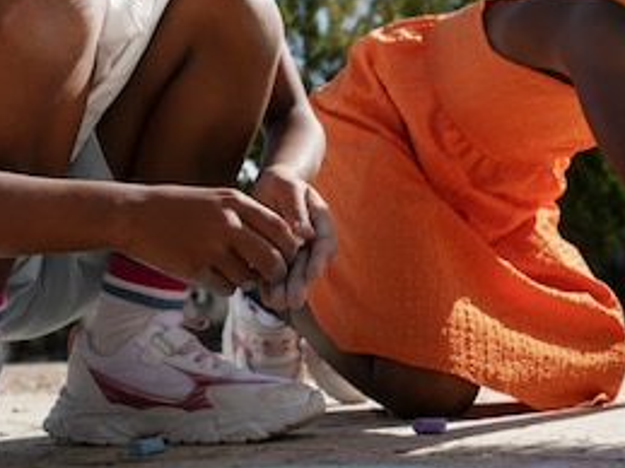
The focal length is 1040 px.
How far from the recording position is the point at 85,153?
88.5 inches

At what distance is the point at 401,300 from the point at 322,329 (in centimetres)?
27

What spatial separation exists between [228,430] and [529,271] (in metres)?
1.10

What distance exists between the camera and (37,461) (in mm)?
1920

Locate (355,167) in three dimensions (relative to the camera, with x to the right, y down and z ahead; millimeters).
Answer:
(116, -177, 2751)

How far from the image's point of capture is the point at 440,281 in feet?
8.33

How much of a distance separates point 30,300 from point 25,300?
0.06 ft

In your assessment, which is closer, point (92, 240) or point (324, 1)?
point (92, 240)

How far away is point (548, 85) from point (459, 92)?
30 cm

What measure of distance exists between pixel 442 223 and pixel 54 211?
1.28 m

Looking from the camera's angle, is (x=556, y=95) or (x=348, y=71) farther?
(x=348, y=71)

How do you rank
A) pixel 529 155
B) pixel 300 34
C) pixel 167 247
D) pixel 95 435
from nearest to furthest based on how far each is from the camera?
pixel 167 247
pixel 95 435
pixel 529 155
pixel 300 34

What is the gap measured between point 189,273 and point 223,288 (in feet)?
0.27

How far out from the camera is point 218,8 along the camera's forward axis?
2138mm

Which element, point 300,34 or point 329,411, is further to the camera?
point 300,34

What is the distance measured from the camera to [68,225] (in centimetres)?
160

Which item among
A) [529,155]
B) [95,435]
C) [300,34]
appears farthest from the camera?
[300,34]

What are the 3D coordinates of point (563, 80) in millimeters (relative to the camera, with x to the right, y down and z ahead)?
(593, -362, 2434)

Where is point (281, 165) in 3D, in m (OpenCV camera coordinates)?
(-0.06, -0.13, 1.99)

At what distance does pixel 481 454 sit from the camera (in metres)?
1.73

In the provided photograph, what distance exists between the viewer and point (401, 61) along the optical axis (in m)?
2.91

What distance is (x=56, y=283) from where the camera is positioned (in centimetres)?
228

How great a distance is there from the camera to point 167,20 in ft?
7.07
